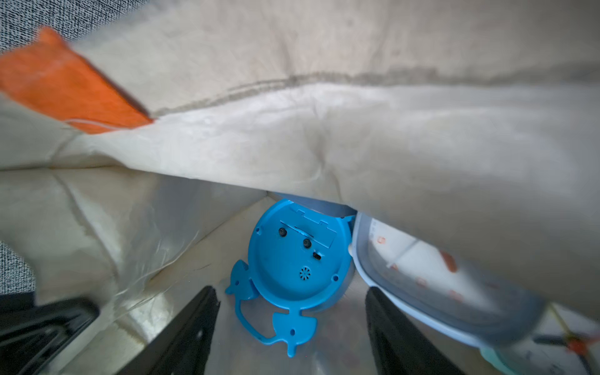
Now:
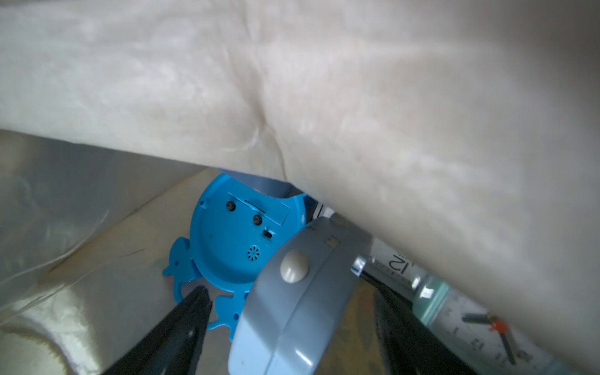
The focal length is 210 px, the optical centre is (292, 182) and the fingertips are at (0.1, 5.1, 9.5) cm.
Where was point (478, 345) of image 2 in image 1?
[557, 373]
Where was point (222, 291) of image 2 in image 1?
[278, 308]
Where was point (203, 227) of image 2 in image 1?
[259, 251]
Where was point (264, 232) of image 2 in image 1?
[314, 254]
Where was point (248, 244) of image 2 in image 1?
[299, 265]
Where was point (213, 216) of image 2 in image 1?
[267, 241]
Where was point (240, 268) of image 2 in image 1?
[294, 287]
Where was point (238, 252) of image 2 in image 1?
[291, 272]
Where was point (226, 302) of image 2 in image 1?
[282, 319]
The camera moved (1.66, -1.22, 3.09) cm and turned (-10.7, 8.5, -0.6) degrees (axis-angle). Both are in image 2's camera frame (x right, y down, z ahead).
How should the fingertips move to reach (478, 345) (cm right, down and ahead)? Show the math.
Same point in image 1: (557, 373)
Lens distortion: small
Without the rotation = (557, 373) rotated by (10.7, -8.5, 0.6) degrees = (463, 293)
Shift in y = 293 - 345 = -52 px
Pixels from centre = 293 - 182 = 111 px
Depth = (focal length * move down - pixels from centre * move ahead) / shift = (210 * (-1.22) - 111 * 3.09) / (-52) = (-256.2 - 342.99) / (-52) = -599.19 / (-52) = 11.5 cm
Right of the camera: about 10.2 cm
Down from the camera: about 8.3 cm
Offset = (right, down, depth) - fingertips = (10.2, 8.3, 11.5) - (0.1, 5.1, 9.5) = (10.1, 3.2, 2.0) cm
If I closed now, would that point be between the fingertips? no
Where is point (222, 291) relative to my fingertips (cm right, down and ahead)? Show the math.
Same point in image 1: (278, 308)
Lens distortion: small
Without the rotation = (278, 308) rotated by (10.7, -8.5, 0.6) degrees = (248, 261)
Shift in y = 261 - 291 = -30 px
Pixels from centre = 261 - 182 = 79 px
Depth = (focal length * move down - pixels from centre * move ahead) / shift = (210 * (-1.22) - 79 * 3.09) / (-30) = (-256.2 - 244.11) / (-30) = -500.31 / (-30) = 16.7 cm
Right of the camera: about -5.6 cm
Down from the camera: about 8.0 cm
Offset = (right, down, depth) - fingertips = (-5.6, 8.0, 16.7) - (0.1, 5.1, 9.5) = (-5.7, 2.9, 7.2) cm
If I closed now, would that point be between the fingertips? no
